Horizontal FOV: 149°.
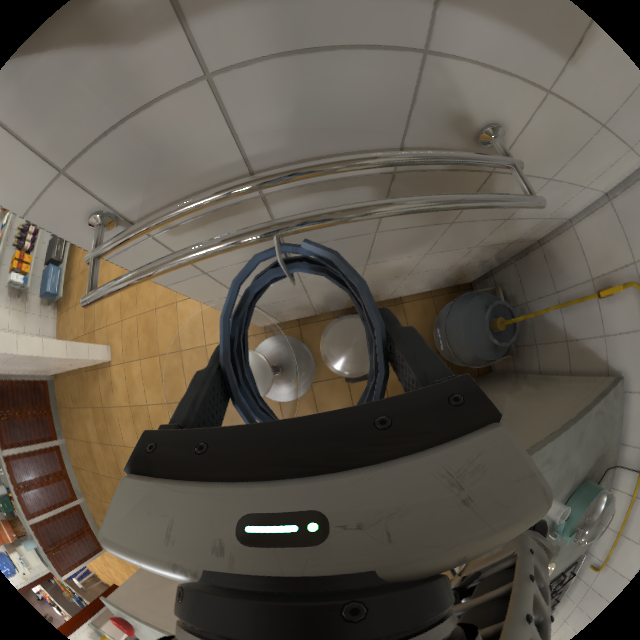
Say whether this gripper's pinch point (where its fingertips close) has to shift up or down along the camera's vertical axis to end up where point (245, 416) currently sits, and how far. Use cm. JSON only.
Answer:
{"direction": "down", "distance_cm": 3.8}

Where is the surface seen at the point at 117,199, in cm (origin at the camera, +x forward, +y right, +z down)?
(21.5, -26.5, -15.8)

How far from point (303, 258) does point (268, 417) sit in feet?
0.326

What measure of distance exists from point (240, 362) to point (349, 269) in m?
0.085

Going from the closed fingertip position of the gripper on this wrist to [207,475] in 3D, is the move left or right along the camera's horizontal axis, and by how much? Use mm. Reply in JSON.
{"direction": "left", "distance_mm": 18}

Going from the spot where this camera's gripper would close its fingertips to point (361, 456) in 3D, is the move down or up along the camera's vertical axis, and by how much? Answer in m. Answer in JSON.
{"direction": "down", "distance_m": 0.018}

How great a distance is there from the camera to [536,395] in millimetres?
613

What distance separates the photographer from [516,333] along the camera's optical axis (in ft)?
2.583

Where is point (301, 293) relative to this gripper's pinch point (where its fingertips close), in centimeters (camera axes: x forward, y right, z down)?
(71.5, -5.5, -10.7)

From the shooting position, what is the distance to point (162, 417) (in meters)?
1.302

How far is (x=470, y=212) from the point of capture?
45.4 cm

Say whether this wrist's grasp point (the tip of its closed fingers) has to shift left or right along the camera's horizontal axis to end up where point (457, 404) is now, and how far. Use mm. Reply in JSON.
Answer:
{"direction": "right", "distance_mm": 46}

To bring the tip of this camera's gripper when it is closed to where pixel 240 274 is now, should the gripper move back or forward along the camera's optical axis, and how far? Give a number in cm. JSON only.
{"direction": "back", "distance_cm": 2.0}

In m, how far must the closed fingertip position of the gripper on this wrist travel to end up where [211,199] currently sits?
0.179

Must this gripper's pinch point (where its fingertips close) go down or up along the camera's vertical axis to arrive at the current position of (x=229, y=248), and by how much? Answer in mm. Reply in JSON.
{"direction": "up", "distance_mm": 77}

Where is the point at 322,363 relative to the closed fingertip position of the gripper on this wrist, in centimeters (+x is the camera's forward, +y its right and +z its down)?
(114.3, 2.4, 22.0)

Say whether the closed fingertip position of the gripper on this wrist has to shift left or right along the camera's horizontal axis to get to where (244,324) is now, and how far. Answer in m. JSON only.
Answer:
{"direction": "left", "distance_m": 0.038}

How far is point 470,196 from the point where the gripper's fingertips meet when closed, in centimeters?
21.5

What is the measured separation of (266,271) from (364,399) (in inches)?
3.89

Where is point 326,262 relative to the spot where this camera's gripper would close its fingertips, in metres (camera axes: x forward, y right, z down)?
(-0.019, 0.014, -0.044)
